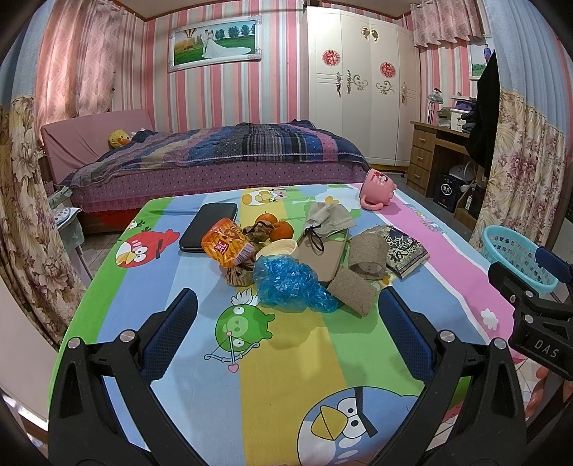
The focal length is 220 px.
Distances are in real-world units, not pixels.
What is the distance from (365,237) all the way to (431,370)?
0.817 ft

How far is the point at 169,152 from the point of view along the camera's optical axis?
1.12 meters

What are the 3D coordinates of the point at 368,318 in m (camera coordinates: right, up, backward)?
(0.095, -0.104, -0.227)

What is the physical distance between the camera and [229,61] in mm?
2288

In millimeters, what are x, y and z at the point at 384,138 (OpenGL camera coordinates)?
(1253, 1144, -2469)

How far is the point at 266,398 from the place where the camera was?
0.15 meters

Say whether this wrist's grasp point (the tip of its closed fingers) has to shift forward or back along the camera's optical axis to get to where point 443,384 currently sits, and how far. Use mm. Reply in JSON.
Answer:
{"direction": "back", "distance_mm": 91}

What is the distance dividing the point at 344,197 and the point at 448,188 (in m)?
1.78

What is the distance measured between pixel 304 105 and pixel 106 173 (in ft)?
8.11

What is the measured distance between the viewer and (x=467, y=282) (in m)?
0.25

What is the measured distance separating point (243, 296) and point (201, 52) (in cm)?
332.2

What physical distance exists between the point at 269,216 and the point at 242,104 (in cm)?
286.7

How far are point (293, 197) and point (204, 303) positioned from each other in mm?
327

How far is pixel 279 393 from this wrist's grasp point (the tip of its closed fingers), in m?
0.12

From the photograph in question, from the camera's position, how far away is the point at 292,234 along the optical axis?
1.178 feet

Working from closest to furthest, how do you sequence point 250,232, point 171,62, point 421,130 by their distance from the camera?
point 250,232 < point 421,130 < point 171,62

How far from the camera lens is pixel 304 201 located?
1.618ft

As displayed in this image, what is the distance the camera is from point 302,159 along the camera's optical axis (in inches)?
45.43

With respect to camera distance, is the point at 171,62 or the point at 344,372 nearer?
the point at 344,372

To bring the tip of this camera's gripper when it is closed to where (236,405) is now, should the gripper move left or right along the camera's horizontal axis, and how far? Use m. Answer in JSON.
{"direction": "left", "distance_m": 0.043}

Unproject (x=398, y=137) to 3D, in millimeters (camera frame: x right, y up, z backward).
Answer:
(1463, 1192, -2461)

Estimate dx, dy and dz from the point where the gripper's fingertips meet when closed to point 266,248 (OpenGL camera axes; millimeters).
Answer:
(-28, 5, -187)

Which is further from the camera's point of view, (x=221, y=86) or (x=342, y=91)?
(x=221, y=86)

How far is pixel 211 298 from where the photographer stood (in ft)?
0.84

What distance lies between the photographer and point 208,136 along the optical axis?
1538mm

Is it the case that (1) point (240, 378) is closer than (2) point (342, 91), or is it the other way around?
(1) point (240, 378)

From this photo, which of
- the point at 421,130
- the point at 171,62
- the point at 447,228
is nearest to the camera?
the point at 447,228
